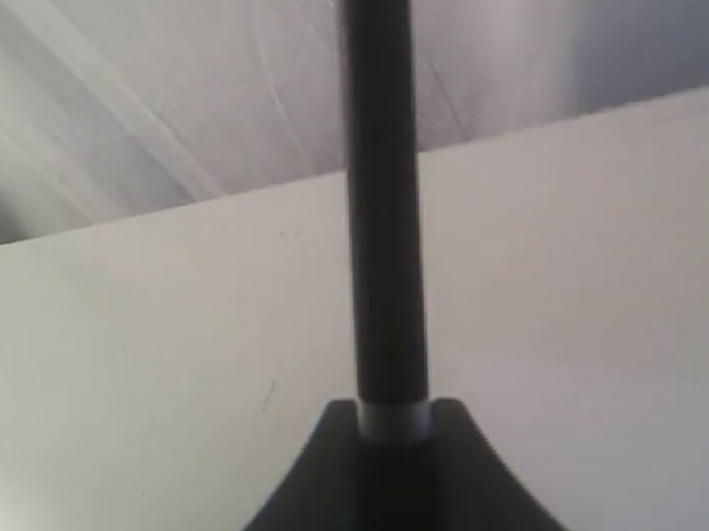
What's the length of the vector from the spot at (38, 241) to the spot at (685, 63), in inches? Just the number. 33.0
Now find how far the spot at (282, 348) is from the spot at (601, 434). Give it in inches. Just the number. 11.2
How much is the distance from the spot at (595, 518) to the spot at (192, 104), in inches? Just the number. 26.4
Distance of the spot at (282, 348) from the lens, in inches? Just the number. 24.8
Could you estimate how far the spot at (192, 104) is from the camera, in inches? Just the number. 35.2
